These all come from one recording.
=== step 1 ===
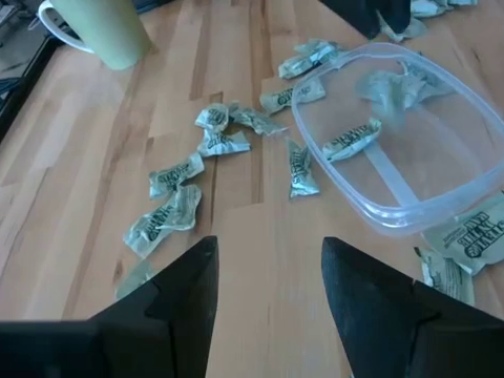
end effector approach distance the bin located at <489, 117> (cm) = 14.5
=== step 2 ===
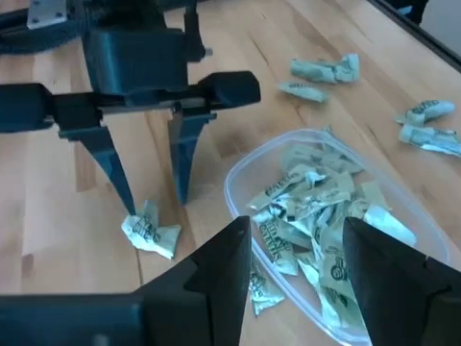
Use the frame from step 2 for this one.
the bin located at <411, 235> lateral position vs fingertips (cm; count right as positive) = 7.8
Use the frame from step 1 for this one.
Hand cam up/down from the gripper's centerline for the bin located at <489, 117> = up
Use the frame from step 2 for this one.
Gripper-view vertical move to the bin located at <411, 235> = down
